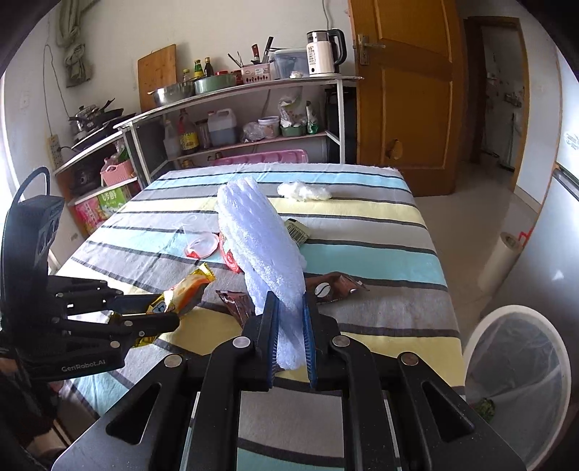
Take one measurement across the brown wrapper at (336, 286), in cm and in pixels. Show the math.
Physical size ≈ 2.3 cm
Opposite edges: (333, 272), (339, 299)
Size in pixels = √((339 − 333)² + (299 − 272)²) = 28 px
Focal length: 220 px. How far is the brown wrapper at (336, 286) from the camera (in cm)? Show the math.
Distance = focal length × physical size / size in pixels = 220 × 2.3 / 28 = 18.1 cm
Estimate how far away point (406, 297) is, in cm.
17.4
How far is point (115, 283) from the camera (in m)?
0.221
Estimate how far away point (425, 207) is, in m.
1.176
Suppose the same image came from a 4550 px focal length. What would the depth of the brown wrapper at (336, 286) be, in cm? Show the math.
Distance = focal length × physical size / size in pixels = 4550 × 2.3 / 28 = 373.8 cm
